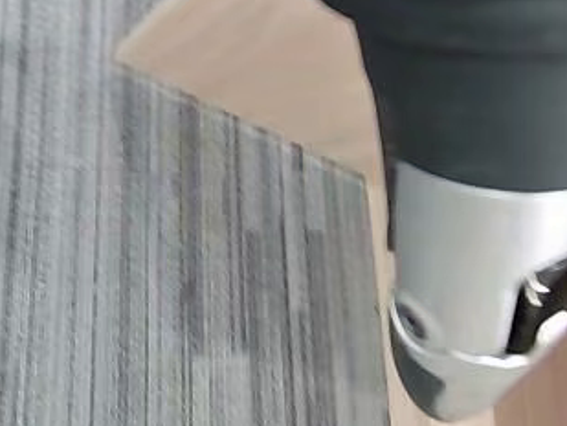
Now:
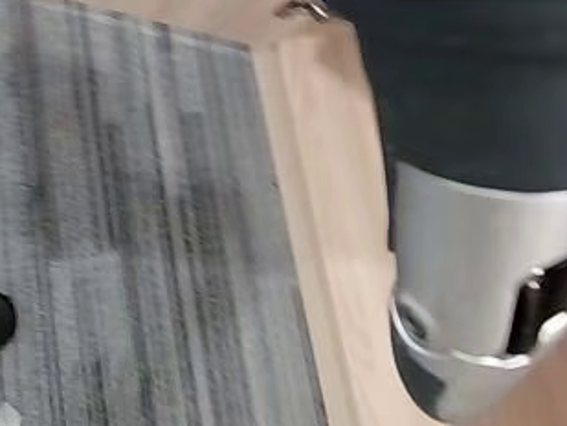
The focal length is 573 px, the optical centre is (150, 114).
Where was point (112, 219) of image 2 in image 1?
[245, 323]
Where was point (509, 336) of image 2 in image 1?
on the gripper
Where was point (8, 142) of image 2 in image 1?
[169, 238]
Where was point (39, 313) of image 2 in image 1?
[181, 405]
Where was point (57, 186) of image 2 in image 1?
[205, 286]
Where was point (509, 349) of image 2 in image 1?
on the gripper
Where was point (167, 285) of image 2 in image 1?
[285, 392]
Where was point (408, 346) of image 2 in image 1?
on the gripper
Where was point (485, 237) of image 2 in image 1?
on the gripper
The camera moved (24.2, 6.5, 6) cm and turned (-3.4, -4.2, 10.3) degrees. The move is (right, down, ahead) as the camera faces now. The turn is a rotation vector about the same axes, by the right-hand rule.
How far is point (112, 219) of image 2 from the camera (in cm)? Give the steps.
In image 1: (245, 323)
Lens distortion: small
With the camera's turn undone = (245, 323) rotated by (3.4, 4.2, -10.3) degrees = (319, 265)
Parallax in x = 319 - 112 = 207 px
Pixels from centre = 319 - 150 = 169 px
Depth = (focal length * move right - pixels from centre * move ahead) / parallax = (573 * 24.2 - 169 * 6) / 207 = (13866.6 - 1014) / 207 = 12852.6 / 207 = 62.1 cm
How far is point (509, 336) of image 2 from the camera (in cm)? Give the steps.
In image 1: it moves with the camera, so can't triangulate
Depth by eye ~ 8.2 cm
